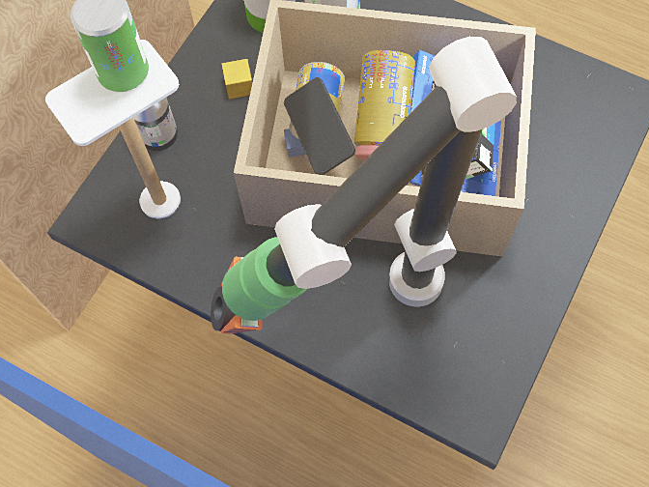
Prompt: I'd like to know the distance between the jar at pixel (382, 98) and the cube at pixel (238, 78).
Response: 30 centimeters

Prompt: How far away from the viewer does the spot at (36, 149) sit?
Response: 171 centimeters

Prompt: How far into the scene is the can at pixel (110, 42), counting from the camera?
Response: 100 centimeters

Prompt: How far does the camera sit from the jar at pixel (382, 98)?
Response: 123 centimeters

